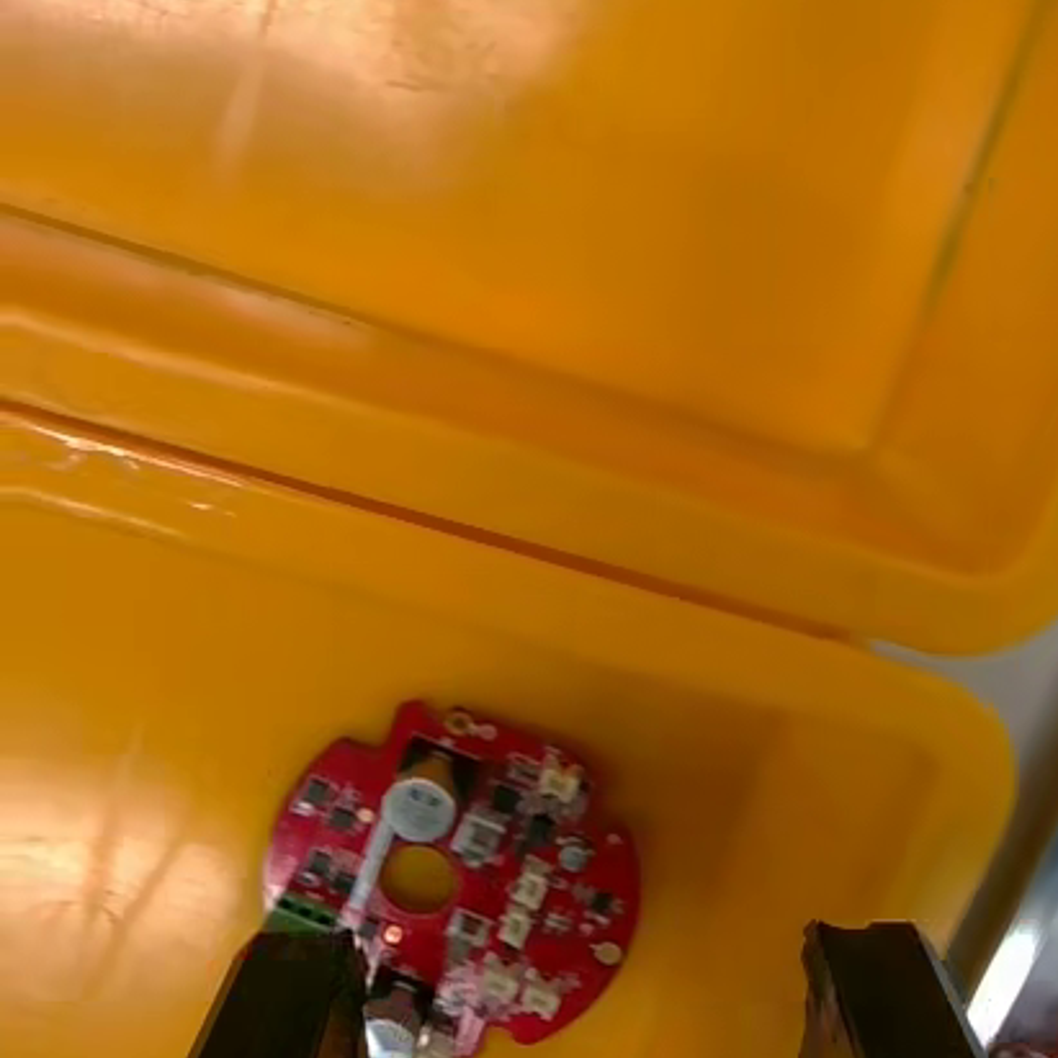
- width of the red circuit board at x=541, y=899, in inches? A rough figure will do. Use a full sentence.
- Measured across, the red circuit board at x=541, y=899 comes to 4 in.
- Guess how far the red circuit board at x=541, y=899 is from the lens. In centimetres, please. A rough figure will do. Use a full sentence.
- The red circuit board at x=541, y=899 sits 24 cm from the camera.
